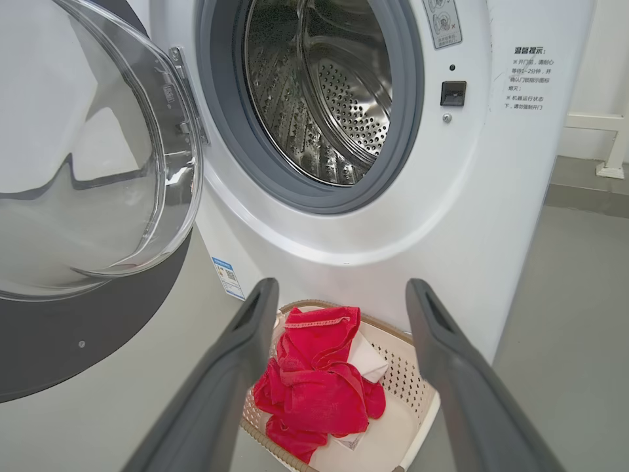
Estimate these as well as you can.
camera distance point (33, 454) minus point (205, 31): 3.9 inches
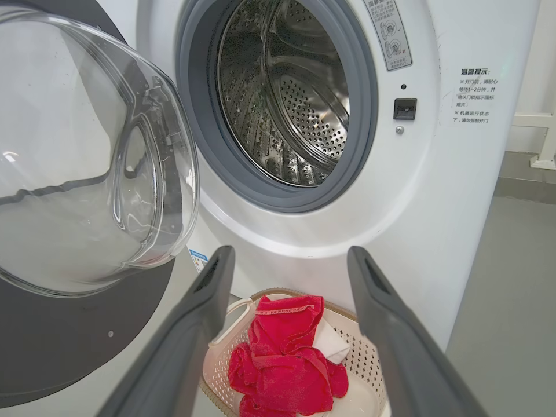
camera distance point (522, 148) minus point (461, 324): 15.7 inches
